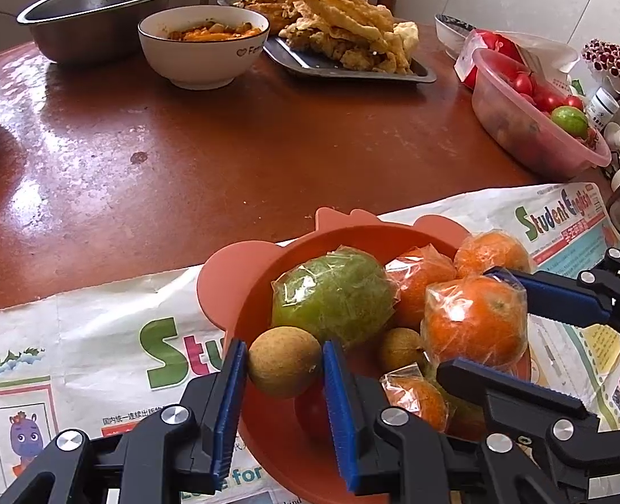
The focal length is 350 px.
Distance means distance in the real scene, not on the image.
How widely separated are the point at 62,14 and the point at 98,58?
0.122m

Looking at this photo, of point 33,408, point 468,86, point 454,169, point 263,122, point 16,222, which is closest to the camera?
point 33,408

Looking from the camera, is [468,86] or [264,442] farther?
[468,86]

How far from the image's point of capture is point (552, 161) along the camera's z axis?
30.1 centimetres

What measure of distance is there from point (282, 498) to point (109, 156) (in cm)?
23.0

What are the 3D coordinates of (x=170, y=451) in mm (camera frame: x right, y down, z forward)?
(-30, 44, 64)

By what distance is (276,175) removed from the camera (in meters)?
0.228

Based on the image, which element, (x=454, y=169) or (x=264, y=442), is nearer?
(x=264, y=442)

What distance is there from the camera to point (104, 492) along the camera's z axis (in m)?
0.058

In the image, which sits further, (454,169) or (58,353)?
(454,169)

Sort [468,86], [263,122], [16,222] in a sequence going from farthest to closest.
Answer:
1. [468,86]
2. [263,122]
3. [16,222]

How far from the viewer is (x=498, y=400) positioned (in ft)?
0.307

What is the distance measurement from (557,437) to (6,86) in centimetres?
49.7

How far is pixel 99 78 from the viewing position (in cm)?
26.7

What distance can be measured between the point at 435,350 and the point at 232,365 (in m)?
0.070

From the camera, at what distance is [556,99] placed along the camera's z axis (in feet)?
1.189

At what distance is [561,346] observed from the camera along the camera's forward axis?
199 millimetres

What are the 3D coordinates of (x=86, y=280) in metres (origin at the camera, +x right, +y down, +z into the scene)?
(-0.115, 0.014, 0.155)

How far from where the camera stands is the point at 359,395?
9.1 centimetres

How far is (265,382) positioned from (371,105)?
28.6 cm

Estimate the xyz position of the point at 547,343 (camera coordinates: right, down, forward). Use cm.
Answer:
(16.8, 6.1, 19.9)

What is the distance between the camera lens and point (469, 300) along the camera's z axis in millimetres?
115

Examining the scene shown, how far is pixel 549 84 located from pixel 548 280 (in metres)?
0.439
